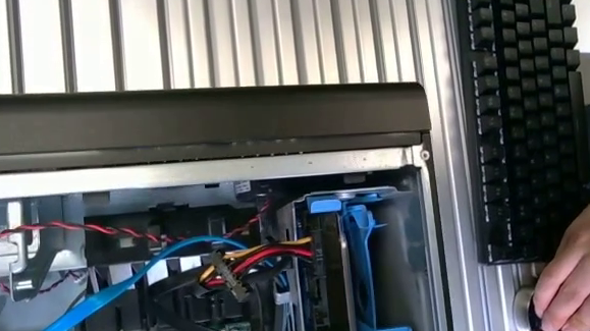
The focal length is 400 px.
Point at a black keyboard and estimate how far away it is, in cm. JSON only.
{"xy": [520, 57], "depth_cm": 39.3}
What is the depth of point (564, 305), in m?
0.338
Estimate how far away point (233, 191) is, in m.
0.228
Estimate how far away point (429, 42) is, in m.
0.407
